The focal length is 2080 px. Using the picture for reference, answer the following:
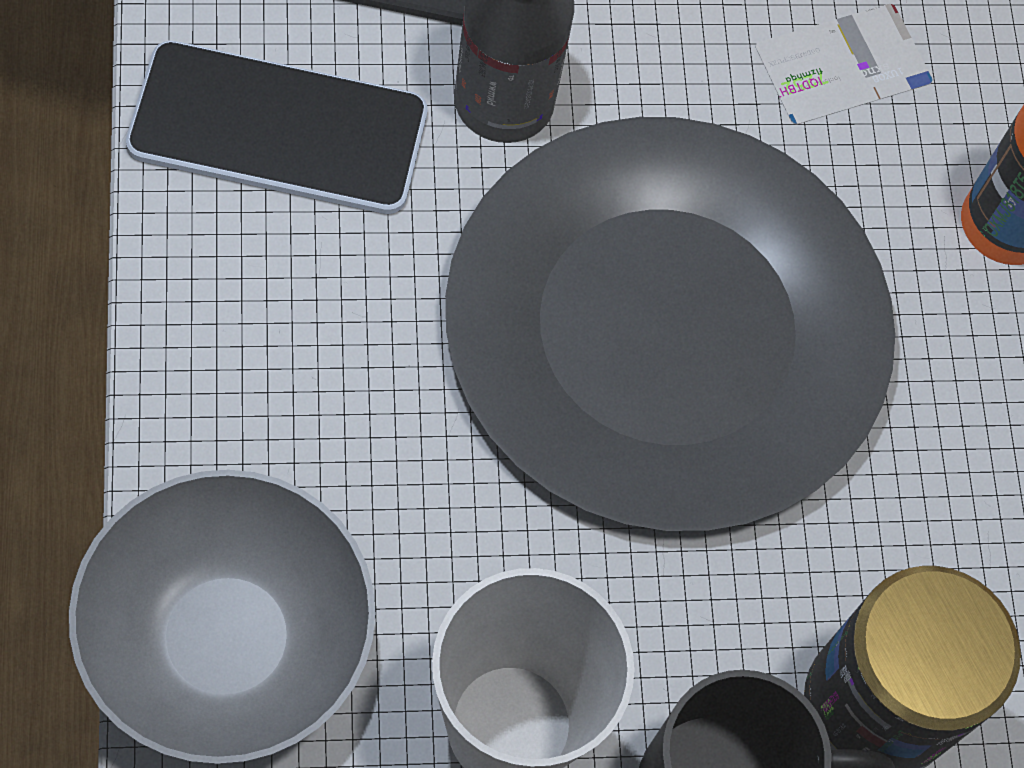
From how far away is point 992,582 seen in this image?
1033 mm

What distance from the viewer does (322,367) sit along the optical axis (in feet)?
3.43

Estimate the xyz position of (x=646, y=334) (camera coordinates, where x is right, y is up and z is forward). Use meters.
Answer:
(0.069, 0.025, 1.064)

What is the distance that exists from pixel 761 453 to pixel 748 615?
82 mm

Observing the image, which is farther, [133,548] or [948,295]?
[948,295]

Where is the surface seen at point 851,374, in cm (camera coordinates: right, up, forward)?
(17.3, 0.5, 105.7)

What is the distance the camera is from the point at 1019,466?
41.69 inches

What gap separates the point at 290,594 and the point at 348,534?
0.165ft

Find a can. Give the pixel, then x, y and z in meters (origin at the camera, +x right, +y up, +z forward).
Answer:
(916, 666), at (0.175, -0.122, 0.898)

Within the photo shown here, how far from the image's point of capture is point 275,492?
3.213ft

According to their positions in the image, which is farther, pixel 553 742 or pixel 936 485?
pixel 936 485

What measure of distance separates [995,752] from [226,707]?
1.209 ft

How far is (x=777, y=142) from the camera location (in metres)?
1.12

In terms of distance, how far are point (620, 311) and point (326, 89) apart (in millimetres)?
196

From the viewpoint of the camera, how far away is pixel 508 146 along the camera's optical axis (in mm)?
1104

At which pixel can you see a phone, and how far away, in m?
(277,127), 1.087 m

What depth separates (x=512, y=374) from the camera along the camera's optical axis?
1042mm

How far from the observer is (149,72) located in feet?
3.58

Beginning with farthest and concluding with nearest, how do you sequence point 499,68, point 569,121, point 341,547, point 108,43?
point 108,43 > point 569,121 > point 499,68 > point 341,547
